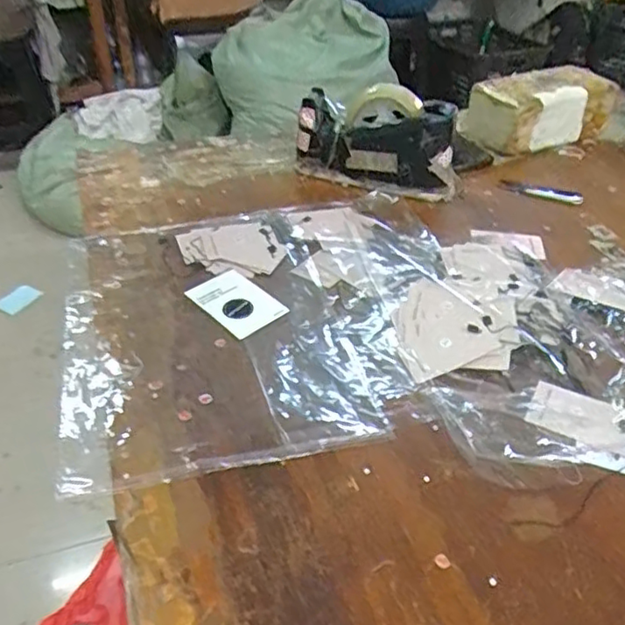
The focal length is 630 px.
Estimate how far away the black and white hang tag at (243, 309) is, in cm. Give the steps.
Edge pixels: (184, 293), (289, 311)
Real size ≈ 10.6 cm
Size in pixels = √((289 - 184)² + (311 - 293)²) = 107 px
Distance = focal length · real size / size in pixels = 630 · 10.6 / 107 = 62.4 cm
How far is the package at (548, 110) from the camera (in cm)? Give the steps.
Edge pixels: (455, 126), (621, 92)
Real size ≈ 24.9 cm
Size in pixels = √((621 - 455)² + (126 - 92)²) = 169 px
Distance = focal length · real size / size in pixels = 630 · 24.9 / 169 = 92.8 cm
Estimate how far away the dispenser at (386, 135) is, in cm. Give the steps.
Edge pixels: (297, 120), (452, 150)
Real size ≈ 20.1 cm
Size in pixels = √((452 - 297)² + (150 - 120)²) = 158 px
Distance = focal length · real size / size in pixels = 630 · 20.1 / 158 = 80.1 cm
